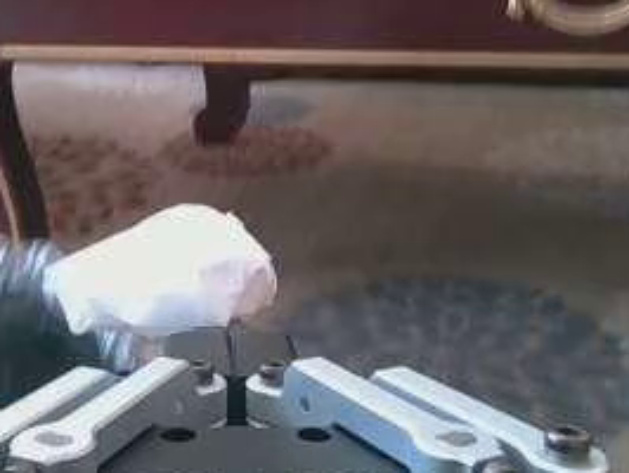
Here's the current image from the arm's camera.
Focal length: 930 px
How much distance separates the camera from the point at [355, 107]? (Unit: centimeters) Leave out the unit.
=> 185
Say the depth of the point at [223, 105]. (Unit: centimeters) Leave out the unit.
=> 162
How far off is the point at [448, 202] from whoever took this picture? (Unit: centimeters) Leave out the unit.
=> 136
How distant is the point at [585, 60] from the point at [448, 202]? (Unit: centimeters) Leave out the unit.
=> 60
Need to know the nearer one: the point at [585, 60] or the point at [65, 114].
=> point at [585, 60]
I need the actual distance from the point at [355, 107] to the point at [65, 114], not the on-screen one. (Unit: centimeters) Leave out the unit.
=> 59
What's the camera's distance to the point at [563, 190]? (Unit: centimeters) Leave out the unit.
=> 140
